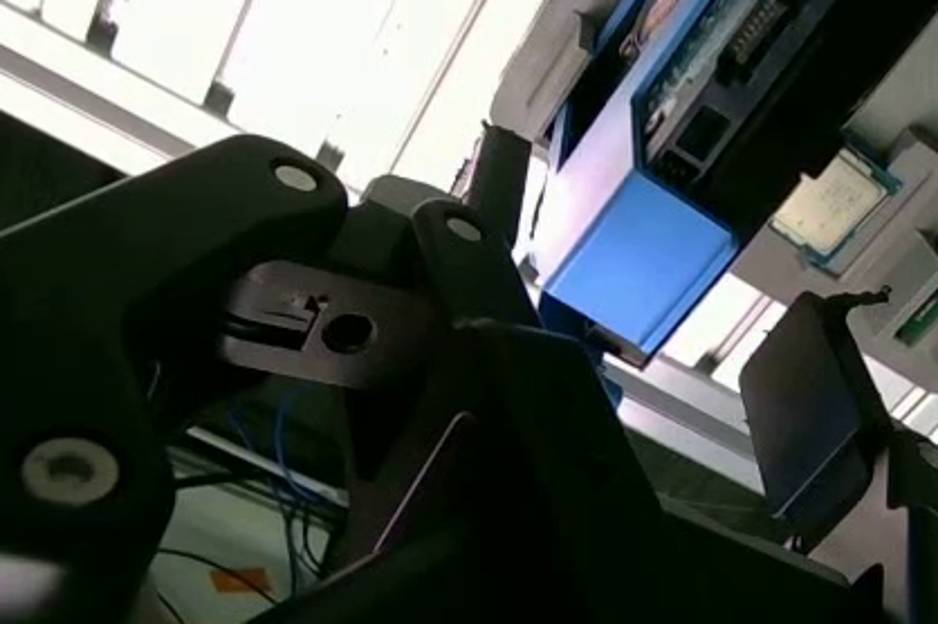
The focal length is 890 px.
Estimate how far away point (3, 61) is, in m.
0.285
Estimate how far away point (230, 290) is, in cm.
9.3
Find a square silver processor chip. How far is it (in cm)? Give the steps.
Position in the image: (824, 209)
Opposite edges: (794, 240), (869, 166)
Apparent span = sqrt((869 - 794)**2 + (240 - 166)**2) = 105 px
Physical span ~ 3.3 cm
Depth = focal length * physical span / apparent span = 890 * 3.3 / 105 = 28.0 cm
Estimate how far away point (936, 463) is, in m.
0.118
